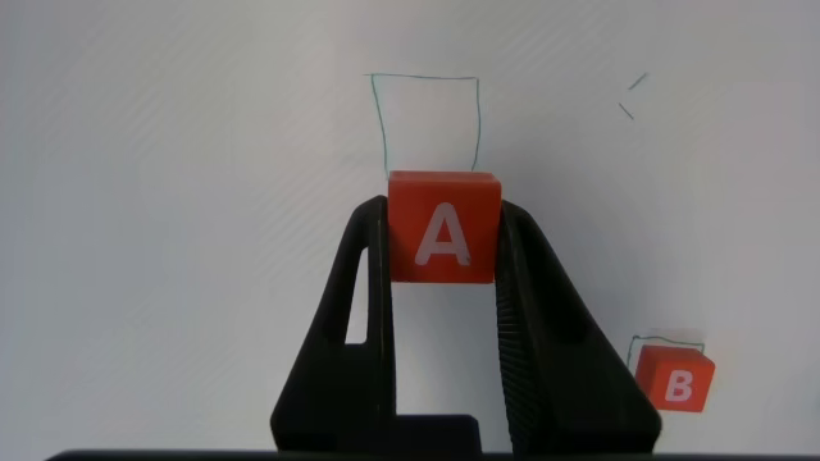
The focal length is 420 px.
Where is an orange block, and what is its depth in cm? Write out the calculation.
Location: (442, 204)
Endpoints: (390, 227), (497, 227)
Size in the image = 497 - 390 = 107 px
Actual size ≈ 2.8 cm
Depth = focal length · actual size / size in the image = 420 · 2.8 / 107 = 11.0 cm
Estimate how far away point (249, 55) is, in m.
0.18
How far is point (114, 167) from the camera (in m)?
0.20
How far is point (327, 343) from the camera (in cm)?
7.7
